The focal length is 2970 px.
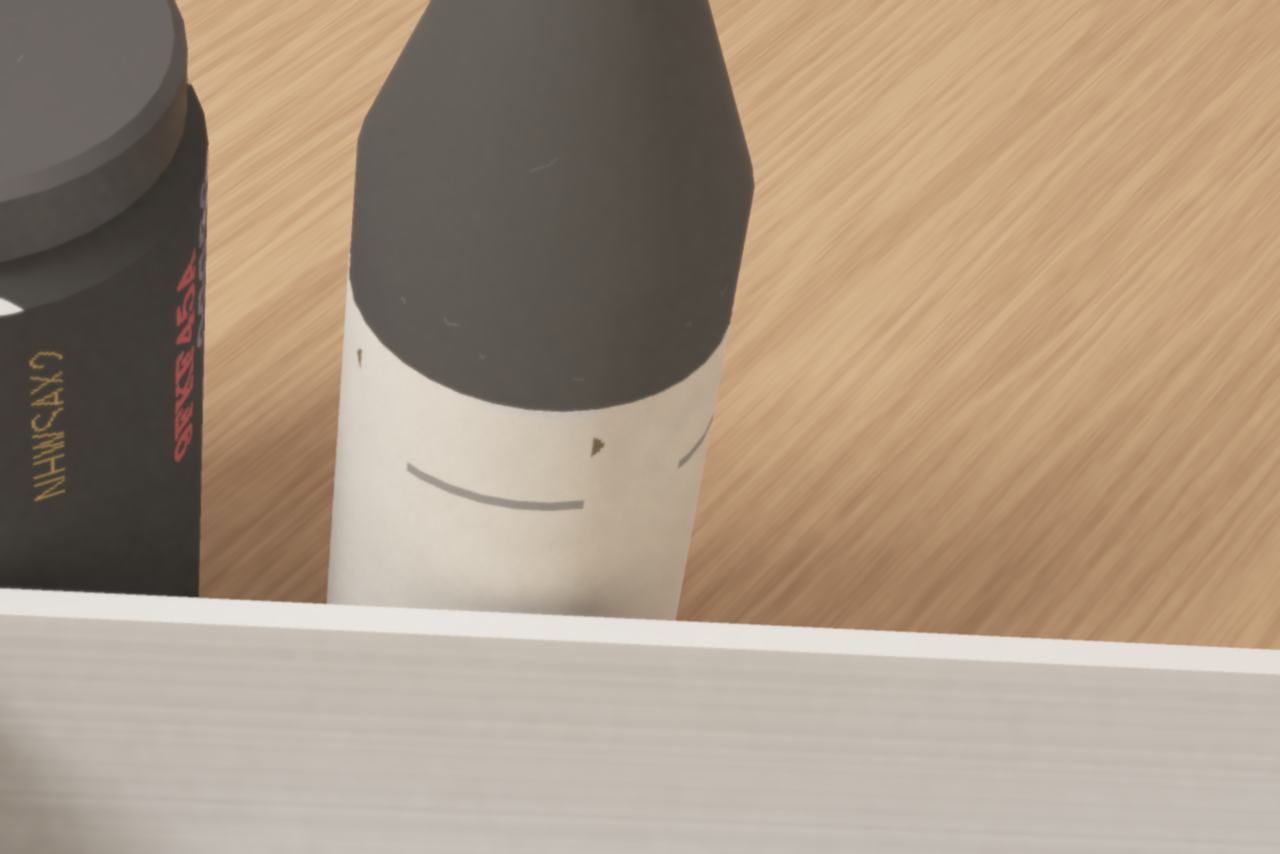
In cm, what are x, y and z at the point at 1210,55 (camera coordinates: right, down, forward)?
(13.9, -9.1, 72.6)

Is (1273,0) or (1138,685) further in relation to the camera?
(1273,0)

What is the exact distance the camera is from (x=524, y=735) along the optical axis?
477 millimetres

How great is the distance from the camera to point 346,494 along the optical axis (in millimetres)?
478

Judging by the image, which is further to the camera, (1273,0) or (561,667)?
(1273,0)

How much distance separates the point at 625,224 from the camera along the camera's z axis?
42.2 cm

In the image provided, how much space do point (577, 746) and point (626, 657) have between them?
23 millimetres

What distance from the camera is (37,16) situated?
1.453ft

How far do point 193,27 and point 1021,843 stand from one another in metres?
0.297

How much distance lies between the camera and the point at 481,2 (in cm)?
41.3

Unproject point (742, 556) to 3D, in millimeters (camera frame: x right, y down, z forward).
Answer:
(20, 25, 585)

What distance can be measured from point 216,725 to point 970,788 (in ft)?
0.407

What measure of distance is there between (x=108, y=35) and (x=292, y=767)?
0.122 metres

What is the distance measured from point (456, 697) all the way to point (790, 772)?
0.058 m

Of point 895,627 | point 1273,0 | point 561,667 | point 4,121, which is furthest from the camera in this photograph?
point 1273,0

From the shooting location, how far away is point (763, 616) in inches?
22.58

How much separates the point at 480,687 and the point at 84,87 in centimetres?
11.2

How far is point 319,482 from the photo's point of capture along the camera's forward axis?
586 mm

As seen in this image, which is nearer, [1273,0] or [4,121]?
[4,121]

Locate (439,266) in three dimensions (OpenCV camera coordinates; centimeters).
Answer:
(-2.9, -2.3, 42.7)

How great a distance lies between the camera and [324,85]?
2.220 feet

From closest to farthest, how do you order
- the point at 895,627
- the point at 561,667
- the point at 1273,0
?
the point at 561,667 → the point at 895,627 → the point at 1273,0

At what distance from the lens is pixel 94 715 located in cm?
47.0
